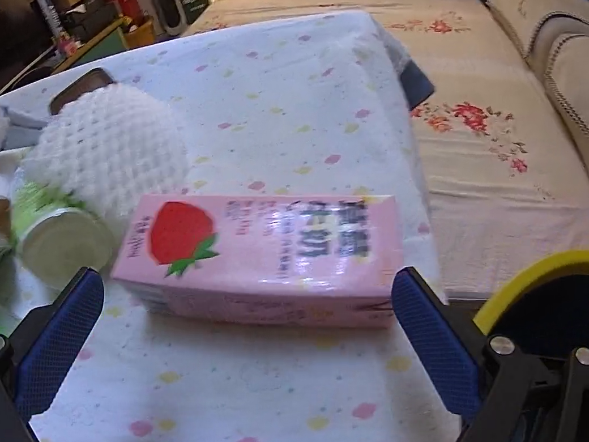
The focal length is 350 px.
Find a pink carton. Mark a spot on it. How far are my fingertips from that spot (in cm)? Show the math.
Where the fingertips would meet: pixel (248, 270), depth ~ 12.9 cm
Pink carton: pixel (265, 256), depth ~ 13.5 cm
Ahead = object depth - fingertip depth = 13.5 - 12.9 = 0.6 cm
Right of the fingertips ~ 0.7 cm
Down from the fingertips ~ -0.4 cm
Straight-line distance = sqrt(ahead**2 + right**2 + down**2) = sqrt(0.6**2 + 0.7**2 + (-0.4)**2) = 1.0 cm
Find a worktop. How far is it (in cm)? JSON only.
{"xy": [250, 427], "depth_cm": 12.0}
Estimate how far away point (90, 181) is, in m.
0.173
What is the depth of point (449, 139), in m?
0.894
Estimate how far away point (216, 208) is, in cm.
15.5
